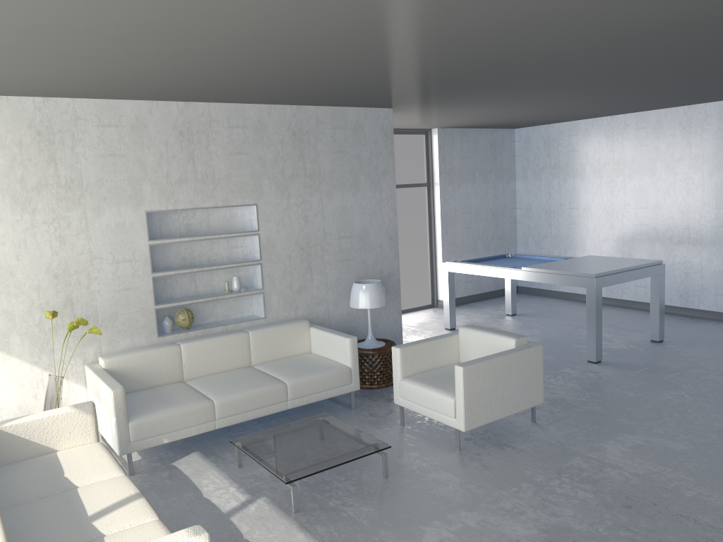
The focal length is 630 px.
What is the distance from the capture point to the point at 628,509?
131 inches

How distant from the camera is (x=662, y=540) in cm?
304

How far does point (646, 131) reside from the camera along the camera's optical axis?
7.70 meters

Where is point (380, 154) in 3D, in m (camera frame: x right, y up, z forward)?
(0.19, 1.12, 5.98)

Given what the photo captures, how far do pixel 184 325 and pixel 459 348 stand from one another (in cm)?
222

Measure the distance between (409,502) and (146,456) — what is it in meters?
1.95

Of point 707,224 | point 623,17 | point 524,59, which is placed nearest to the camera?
point 623,17

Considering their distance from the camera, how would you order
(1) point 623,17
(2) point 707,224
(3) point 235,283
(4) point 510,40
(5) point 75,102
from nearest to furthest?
(1) point 623,17
(4) point 510,40
(5) point 75,102
(3) point 235,283
(2) point 707,224

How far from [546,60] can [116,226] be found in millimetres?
3225

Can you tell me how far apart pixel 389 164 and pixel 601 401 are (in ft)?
9.34

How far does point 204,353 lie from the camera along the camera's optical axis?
16.0 ft

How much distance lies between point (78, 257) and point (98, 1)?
2639 mm

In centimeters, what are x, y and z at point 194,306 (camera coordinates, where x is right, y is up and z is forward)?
(-141, -30, 527)

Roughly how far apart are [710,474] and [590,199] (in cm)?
537

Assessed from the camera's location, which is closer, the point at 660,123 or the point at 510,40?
the point at 510,40

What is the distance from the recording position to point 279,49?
10.6 ft

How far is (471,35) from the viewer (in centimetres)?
316

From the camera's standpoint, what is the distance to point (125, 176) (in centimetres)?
466

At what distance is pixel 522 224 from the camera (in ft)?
31.1

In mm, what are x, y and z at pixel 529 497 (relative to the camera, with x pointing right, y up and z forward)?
(941, -1270, 3513)

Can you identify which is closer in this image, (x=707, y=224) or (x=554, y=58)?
(x=554, y=58)

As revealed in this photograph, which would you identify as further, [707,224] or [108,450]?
[707,224]

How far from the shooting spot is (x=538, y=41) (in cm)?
339
